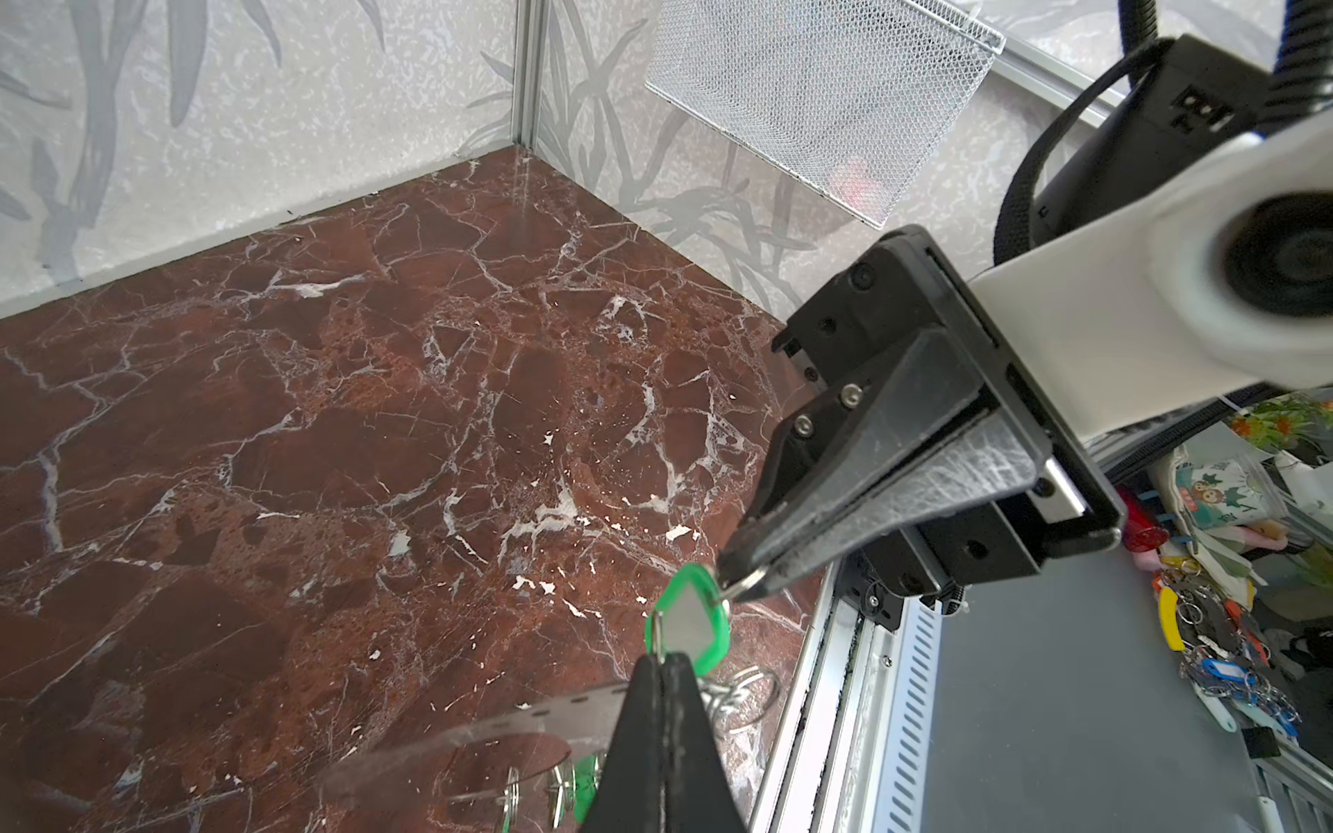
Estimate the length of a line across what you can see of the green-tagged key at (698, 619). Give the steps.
Physical span ≈ 2.1 cm
Edge pixels: (658, 601), (730, 635)
Apparent span = √((730 − 658)² + (635 − 601)²) = 80 px
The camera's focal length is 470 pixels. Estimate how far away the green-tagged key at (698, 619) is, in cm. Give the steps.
Distance from the camera = focal length × physical span ÷ apparent span = 470 × 2.1 ÷ 80 = 12.3 cm
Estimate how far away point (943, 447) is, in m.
0.12
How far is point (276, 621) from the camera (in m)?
0.33
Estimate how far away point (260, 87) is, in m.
0.49
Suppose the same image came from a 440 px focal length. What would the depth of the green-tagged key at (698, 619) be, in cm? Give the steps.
Distance from the camera = focal length × physical span ÷ apparent span = 440 × 2.1 ÷ 80 = 11.6 cm
